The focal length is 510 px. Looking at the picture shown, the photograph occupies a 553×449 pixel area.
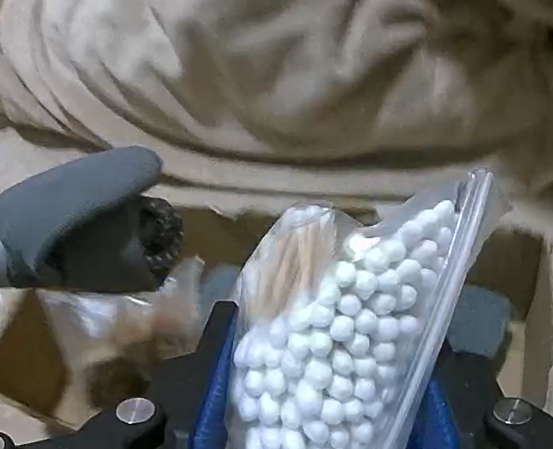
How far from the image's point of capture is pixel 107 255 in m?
0.141

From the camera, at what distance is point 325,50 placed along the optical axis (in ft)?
0.956

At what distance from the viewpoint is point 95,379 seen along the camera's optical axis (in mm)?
245

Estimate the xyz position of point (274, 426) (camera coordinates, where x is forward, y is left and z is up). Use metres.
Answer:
(0.099, 0.001, -0.041)

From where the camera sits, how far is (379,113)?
12.01 inches

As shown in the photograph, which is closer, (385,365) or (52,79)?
(385,365)

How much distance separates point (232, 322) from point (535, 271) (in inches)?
6.01

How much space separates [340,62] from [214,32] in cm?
8.2

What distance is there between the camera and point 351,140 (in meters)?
0.324

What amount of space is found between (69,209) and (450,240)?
0.315 feet

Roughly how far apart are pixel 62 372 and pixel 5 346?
47mm

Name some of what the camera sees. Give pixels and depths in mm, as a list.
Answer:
- box (530, 293): 217 mm

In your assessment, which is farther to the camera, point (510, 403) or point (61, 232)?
point (61, 232)

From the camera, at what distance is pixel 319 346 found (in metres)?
0.100

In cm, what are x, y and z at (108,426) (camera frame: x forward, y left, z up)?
(7.9, 2.9, -3.4)

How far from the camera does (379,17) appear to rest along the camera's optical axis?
0.930 ft

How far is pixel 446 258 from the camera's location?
0.098 meters
